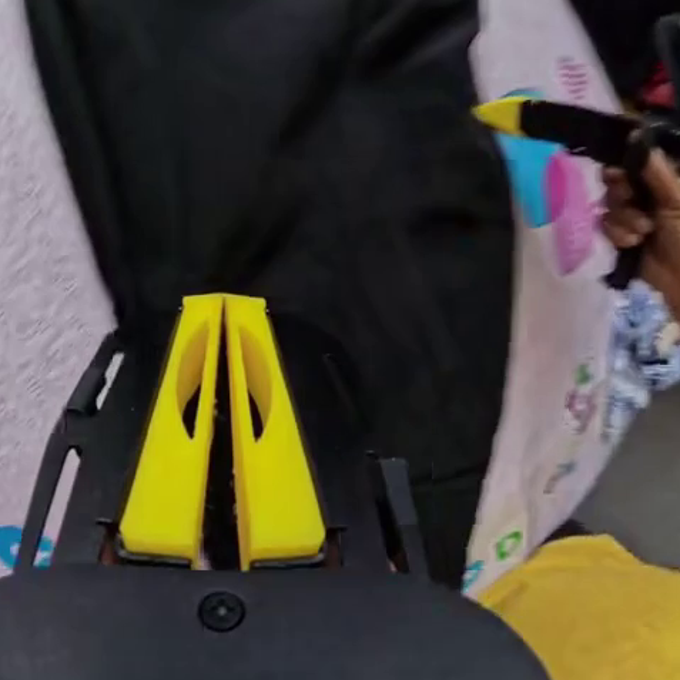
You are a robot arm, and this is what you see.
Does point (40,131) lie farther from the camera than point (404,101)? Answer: No.
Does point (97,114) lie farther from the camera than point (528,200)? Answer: No.
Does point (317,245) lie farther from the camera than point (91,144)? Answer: Yes.
